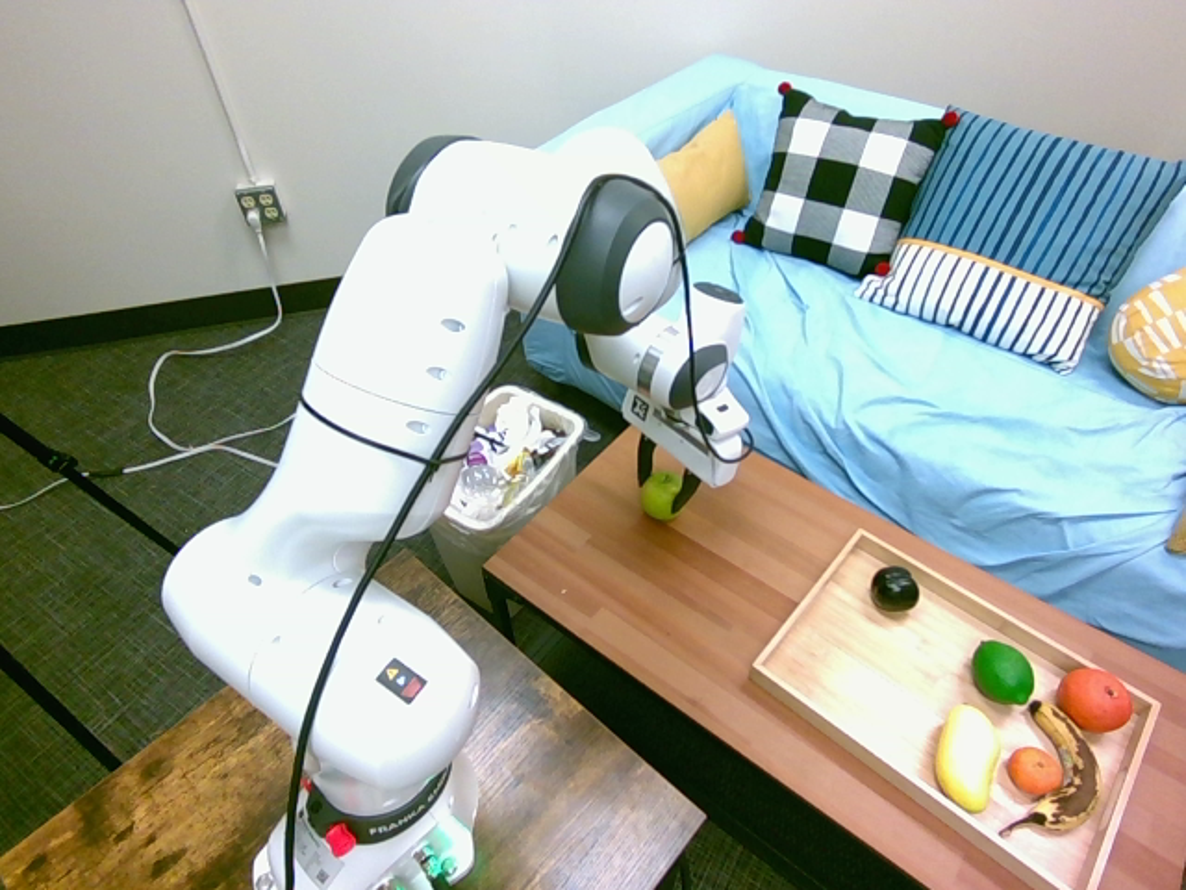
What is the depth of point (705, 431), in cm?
96.6
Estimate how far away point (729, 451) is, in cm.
97.6
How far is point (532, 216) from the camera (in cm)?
48.2
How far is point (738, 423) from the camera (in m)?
0.970
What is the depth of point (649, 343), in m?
0.869
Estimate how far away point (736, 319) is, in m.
0.911
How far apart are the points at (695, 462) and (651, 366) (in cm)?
20.6
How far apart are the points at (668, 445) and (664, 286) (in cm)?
57.2
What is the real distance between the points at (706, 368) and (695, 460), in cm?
19.2
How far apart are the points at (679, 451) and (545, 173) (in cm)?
59.7
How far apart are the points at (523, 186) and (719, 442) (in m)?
0.550
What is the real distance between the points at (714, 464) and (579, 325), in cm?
52.6
